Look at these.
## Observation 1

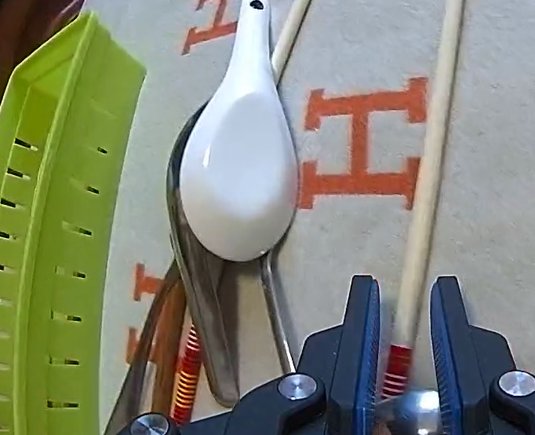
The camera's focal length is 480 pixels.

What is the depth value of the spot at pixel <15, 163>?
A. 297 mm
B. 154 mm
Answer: A
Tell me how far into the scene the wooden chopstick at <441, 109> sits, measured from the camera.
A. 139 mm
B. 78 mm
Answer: A
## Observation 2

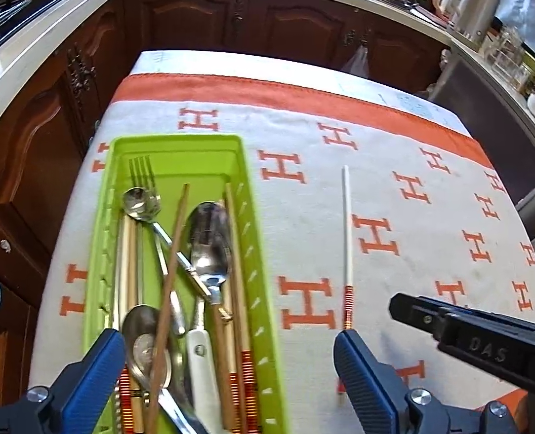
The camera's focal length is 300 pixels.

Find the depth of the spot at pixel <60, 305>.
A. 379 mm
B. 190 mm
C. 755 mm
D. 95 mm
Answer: B
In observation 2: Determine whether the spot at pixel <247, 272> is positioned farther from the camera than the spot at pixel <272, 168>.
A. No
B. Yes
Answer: A
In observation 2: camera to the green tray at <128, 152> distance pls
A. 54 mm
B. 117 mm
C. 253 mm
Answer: C
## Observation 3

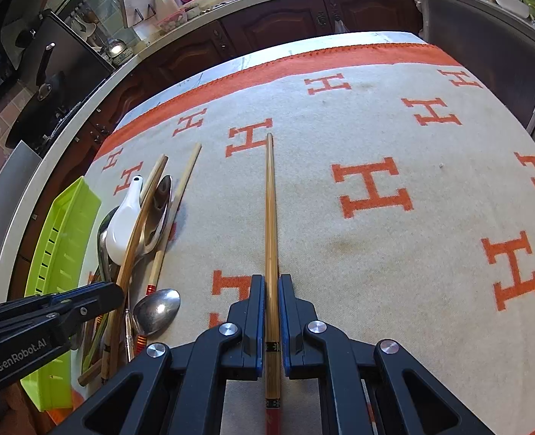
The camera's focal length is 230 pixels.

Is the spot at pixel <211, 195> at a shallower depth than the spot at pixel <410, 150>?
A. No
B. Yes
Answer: A
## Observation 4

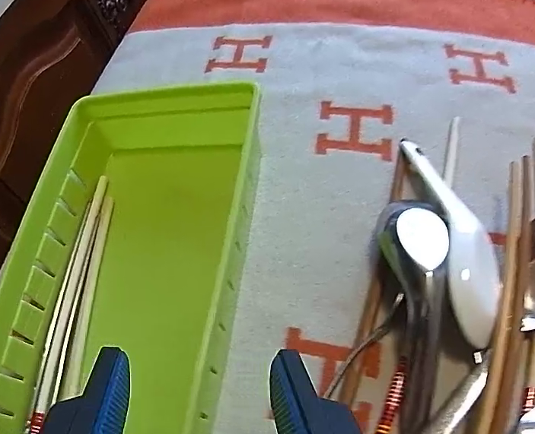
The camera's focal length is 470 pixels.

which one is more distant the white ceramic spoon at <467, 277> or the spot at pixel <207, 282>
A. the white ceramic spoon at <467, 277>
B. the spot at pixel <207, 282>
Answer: B
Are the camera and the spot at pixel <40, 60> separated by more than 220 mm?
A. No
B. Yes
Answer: B
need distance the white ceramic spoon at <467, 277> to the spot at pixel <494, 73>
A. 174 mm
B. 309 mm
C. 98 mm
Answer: A
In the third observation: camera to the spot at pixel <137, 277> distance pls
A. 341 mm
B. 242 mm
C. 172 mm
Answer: C
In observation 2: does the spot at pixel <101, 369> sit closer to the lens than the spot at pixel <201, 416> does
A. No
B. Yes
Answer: B
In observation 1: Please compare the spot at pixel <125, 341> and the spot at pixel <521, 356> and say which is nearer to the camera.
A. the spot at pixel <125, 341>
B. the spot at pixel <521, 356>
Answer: B
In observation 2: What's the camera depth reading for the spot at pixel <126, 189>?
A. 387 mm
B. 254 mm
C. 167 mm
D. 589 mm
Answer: B
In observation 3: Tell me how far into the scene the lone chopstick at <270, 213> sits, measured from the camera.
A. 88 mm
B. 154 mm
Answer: B
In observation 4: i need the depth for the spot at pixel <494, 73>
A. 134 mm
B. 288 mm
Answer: B
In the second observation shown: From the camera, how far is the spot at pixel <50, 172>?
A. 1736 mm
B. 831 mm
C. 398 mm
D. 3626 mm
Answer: C
